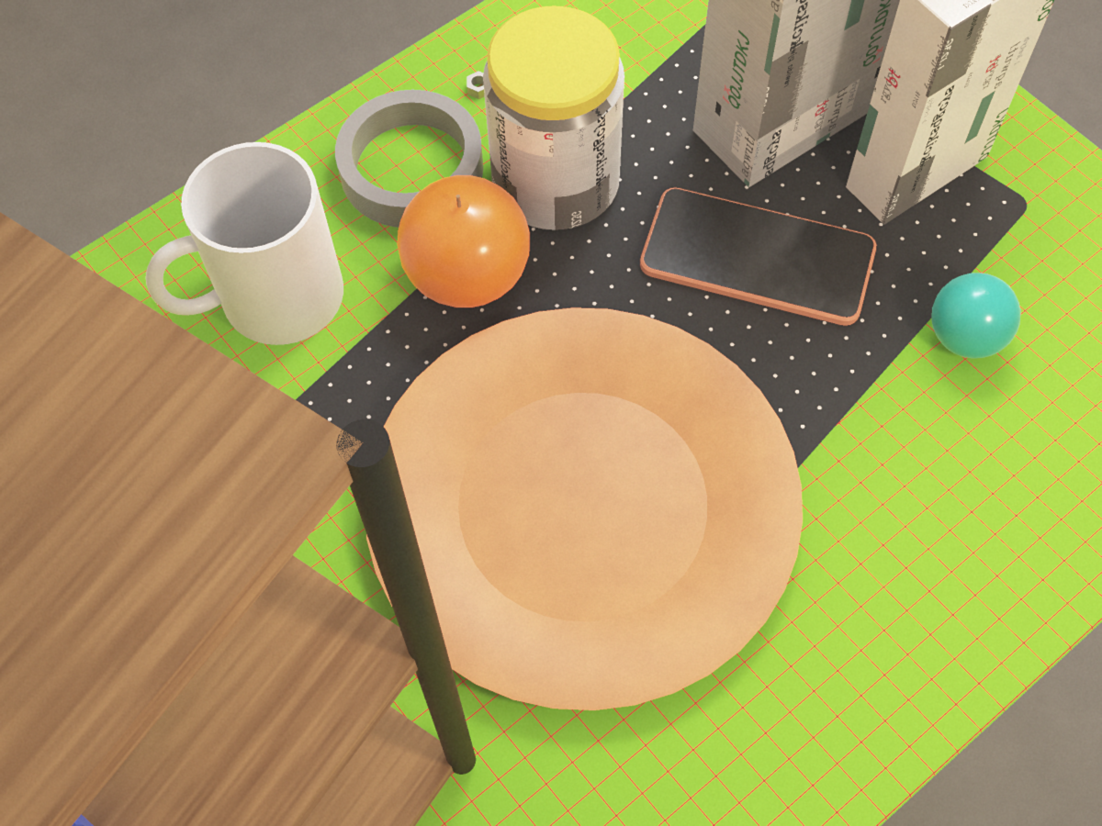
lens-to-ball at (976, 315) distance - 83 cm
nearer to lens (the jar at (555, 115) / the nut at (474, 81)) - the jar
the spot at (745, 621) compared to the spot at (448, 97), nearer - the spot at (745, 621)
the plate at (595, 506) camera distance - 83 cm
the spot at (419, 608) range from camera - 52 cm
